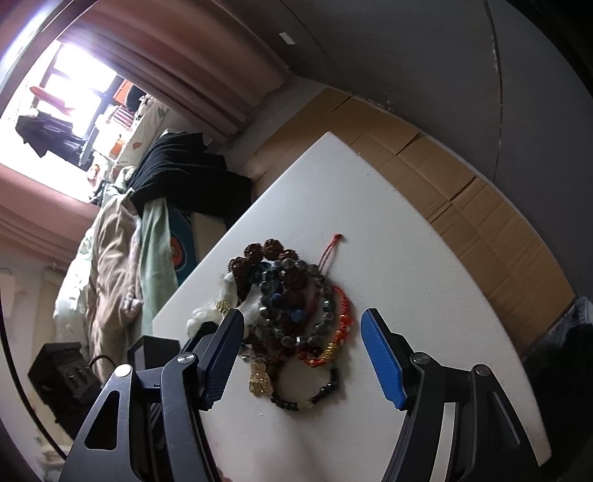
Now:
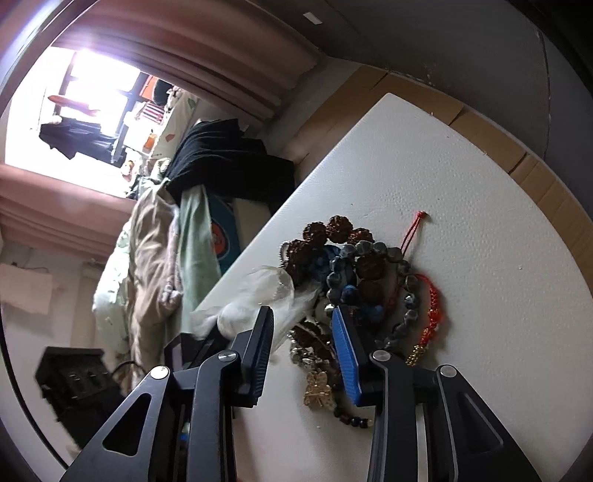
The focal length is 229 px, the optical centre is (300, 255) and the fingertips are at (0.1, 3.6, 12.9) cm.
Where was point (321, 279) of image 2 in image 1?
[256, 288]
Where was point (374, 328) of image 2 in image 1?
[295, 326]
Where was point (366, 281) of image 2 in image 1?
[291, 291]
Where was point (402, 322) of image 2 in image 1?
[320, 322]
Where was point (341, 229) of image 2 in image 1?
[273, 249]
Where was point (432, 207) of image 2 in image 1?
[347, 233]
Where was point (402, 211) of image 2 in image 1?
[323, 235]
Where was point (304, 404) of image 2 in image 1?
[249, 390]
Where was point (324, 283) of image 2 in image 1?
[259, 291]
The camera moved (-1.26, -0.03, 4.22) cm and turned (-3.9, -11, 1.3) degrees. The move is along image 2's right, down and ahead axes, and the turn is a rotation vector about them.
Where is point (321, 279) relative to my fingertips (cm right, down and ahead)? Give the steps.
Match in image 1: (256, 288)
Lens distortion: small
With the camera's turn undone = (256, 288) rotated by (3.9, 11, -1.3) degrees = (301, 272)
Shift in x = 301 − 321 = -20 px
Pixels from centre = 301 − 300 = 1 px
Depth = (focal length × move right − pixels from centre × move ahead) ÷ shift = (229 × (-1.26) − 1 × 4.22) ÷ (-20) = (-288.54 − 4.22) ÷ (-20) = -292.76 ÷ (-20) = 14.6 cm
Right of the camera = (x − centre x) × depth ÷ focal length = (321 − 300) × 14.6 ÷ 229 = 1.3 cm
Down from the camera = (y − centre y) × depth ÷ focal length = (279 − 255) × 14.6 ÷ 229 = 1.5 cm
Offset = (right, down, depth) − fingertips = (1.3, 1.5, 14.6) − (0.1, 3.6, 12.9) = (1.2, -2.1, 1.7) cm
Between the fingers? no
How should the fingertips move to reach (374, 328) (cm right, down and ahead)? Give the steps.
Match in image 1: (295, 326)
Lens distortion: too large to triangulate
Estimated depth ≈ 12.9 cm
Right of the camera ≈ 4.5 cm
Down from the camera ≈ 4.4 cm
Offset = (right, down, depth) − fingertips = (4.5, 4.4, 12.9) − (0.1, 3.6, 12.9) = (4.4, 0.8, 0.0) cm
Between the fingers? maybe
